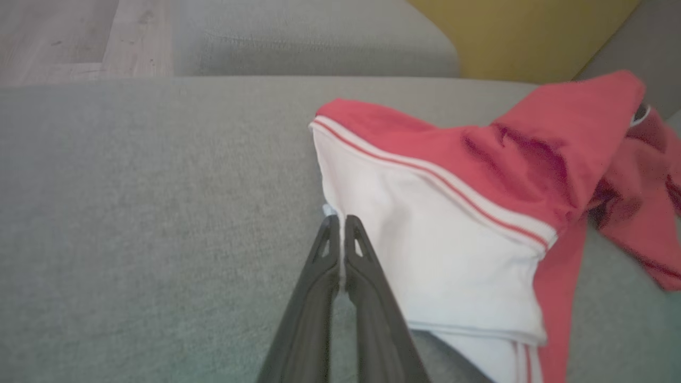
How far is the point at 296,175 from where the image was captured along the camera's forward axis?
0.165 m

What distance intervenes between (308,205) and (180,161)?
8.2 cm

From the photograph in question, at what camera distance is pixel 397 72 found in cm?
48.9

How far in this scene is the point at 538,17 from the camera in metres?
0.484

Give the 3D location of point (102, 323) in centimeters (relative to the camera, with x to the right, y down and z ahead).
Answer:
(-9.4, 4.8, 9.8)

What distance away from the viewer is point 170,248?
12.2 centimetres

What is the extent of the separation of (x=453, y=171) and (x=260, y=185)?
0.393ft

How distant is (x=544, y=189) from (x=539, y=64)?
1.947 feet

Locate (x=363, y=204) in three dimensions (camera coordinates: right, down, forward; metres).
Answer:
(0.013, 0.001, 0.146)

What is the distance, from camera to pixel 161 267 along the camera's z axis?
116 mm

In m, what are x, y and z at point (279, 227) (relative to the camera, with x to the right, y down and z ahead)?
(-0.033, 0.013, 0.140)

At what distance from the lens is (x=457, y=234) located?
14.1cm

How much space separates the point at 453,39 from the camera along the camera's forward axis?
0.630m

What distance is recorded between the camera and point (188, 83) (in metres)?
0.216

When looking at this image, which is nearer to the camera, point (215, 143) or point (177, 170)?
point (177, 170)

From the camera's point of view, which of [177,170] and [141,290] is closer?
[141,290]

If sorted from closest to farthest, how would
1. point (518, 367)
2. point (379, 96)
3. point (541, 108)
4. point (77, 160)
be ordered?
point (518, 367) < point (77, 160) < point (541, 108) < point (379, 96)

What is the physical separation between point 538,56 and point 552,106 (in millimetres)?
526

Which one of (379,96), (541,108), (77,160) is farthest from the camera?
(379,96)

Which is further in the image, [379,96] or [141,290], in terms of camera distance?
[379,96]

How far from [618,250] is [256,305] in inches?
10.49

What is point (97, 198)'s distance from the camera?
12.9 cm

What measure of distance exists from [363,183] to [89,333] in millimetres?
141
